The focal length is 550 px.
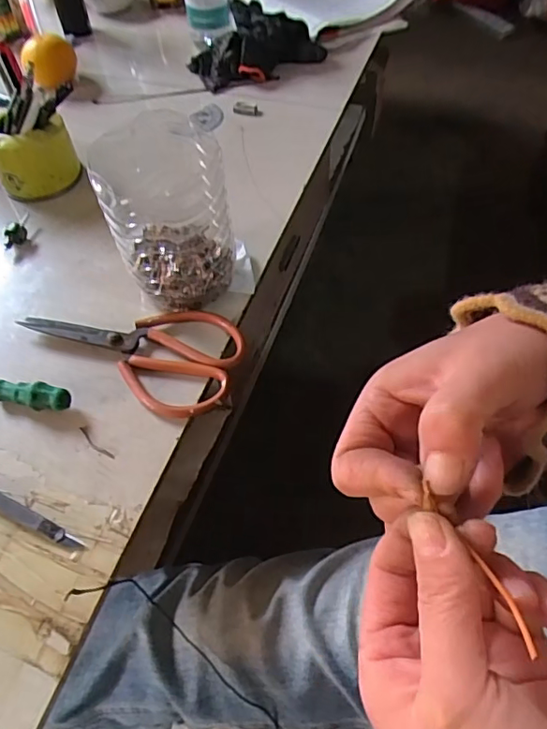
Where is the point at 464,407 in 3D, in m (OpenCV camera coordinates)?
(0.067, 0.015, 0.191)

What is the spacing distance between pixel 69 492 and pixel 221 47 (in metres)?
0.58

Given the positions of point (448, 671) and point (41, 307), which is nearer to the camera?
point (448, 671)

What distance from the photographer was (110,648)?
0.48 m

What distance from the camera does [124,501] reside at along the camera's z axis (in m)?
0.40

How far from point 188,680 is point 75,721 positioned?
152mm

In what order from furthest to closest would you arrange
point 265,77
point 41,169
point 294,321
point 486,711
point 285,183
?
point 294,321 > point 265,77 > point 285,183 > point 41,169 > point 486,711

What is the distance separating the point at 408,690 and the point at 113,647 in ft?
1.23

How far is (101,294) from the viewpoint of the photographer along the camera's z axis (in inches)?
20.62

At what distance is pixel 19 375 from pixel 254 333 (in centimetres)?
48.2

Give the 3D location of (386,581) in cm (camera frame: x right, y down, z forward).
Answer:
(4.4, 8.4, 21.2)

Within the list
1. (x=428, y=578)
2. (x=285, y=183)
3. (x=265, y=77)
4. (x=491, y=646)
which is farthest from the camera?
(x=265, y=77)

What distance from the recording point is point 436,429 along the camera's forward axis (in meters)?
0.19

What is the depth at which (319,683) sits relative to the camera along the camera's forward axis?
40.6 centimetres

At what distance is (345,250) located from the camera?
113.0 cm

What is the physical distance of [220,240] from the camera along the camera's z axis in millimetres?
511

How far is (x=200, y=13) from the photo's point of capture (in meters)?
0.72

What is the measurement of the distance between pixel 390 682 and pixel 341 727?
276 millimetres

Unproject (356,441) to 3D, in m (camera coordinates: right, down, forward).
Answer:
(0.035, 0.032, 0.229)

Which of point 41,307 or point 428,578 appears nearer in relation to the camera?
point 428,578

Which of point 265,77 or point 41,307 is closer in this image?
point 41,307

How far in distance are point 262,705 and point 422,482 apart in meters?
0.32

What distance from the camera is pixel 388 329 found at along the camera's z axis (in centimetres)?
105.5
